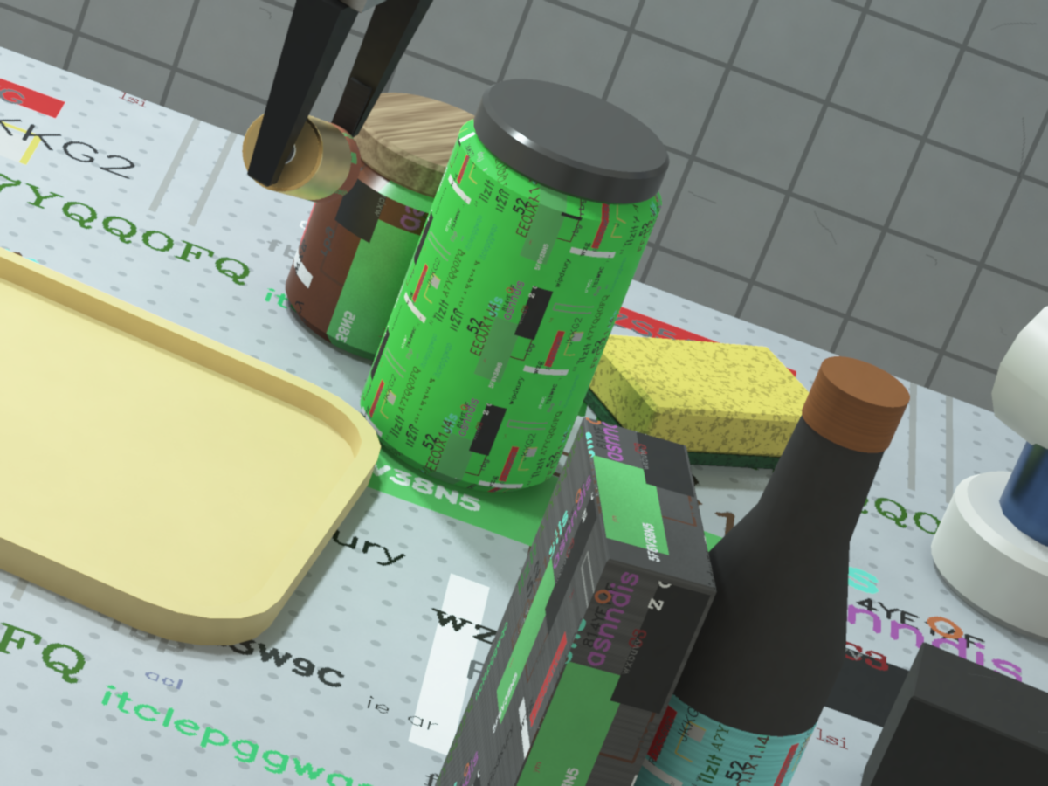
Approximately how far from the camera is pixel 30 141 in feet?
5.700

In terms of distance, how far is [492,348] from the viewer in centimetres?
155.5

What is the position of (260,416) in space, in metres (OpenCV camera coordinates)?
(-0.106, 0.009, 1.576)

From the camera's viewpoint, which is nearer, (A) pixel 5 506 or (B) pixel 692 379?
(A) pixel 5 506

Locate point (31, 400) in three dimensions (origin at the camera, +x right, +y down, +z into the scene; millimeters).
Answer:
(-192, 3, 1521)

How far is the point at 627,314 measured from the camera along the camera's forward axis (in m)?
1.797

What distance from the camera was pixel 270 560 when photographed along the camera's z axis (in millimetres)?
1476

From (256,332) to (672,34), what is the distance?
1.270ft

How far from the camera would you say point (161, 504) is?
1484mm

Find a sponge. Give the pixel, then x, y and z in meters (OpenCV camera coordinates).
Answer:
(699,397), at (0.076, 0.002, 1.678)

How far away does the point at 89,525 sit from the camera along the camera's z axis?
1.452 meters

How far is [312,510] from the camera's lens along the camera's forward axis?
152.2 centimetres

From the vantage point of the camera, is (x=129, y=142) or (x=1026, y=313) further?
(x=1026, y=313)

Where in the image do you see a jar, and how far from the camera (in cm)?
[515,286], 154.3 cm

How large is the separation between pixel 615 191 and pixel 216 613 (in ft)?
0.816

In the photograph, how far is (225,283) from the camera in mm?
1679

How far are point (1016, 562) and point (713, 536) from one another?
0.418 feet

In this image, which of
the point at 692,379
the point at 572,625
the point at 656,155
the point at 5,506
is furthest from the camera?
the point at 692,379

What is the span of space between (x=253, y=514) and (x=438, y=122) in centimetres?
23.7
